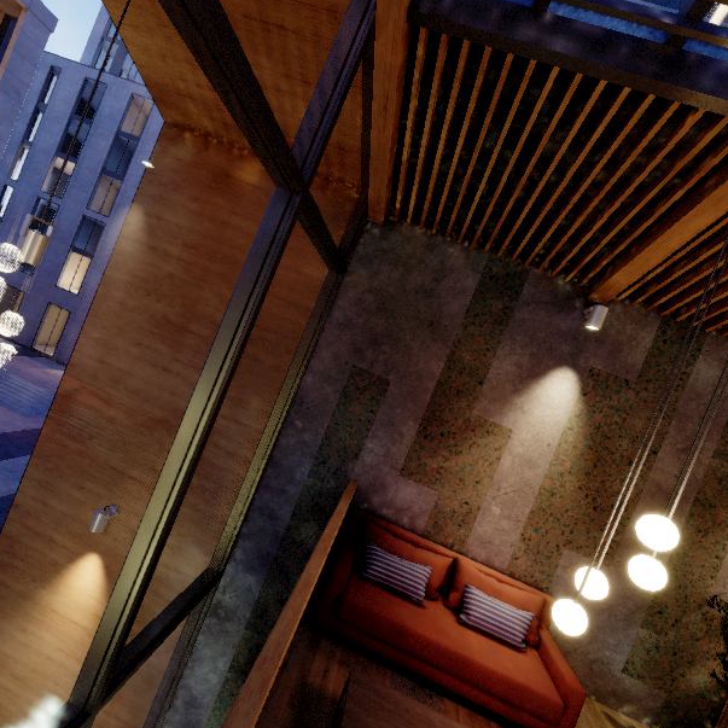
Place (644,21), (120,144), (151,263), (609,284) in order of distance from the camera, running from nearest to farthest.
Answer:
1. (644,21)
2. (609,284)
3. (151,263)
4. (120,144)

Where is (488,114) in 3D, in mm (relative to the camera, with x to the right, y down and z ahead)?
(985, -1986, 3120)

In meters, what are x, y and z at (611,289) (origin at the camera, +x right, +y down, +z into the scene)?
(2.61, -0.79, 4.15)

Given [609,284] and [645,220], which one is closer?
[645,220]

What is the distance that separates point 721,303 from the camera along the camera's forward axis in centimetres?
398

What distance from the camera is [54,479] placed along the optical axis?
4941 mm

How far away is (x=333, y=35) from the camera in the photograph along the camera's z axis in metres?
3.24

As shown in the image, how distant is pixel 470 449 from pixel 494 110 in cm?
331

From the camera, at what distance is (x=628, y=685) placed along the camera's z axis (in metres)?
4.20

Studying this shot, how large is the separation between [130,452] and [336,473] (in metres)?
2.66

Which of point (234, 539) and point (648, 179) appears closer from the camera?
point (648, 179)

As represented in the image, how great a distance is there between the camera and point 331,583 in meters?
3.47

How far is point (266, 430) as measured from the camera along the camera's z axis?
4648 mm

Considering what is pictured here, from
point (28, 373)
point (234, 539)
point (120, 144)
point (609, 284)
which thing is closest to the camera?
point (609, 284)

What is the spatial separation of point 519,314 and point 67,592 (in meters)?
6.62

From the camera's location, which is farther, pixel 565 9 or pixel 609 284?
pixel 609 284

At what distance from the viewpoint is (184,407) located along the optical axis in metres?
4.82

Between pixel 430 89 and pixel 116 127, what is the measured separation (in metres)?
33.9

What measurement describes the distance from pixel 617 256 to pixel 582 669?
4495 mm

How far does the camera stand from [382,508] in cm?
453

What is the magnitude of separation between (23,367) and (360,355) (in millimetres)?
28458

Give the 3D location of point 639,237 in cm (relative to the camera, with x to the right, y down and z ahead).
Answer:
(266, -123, 381)

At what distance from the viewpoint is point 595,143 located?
3192 millimetres
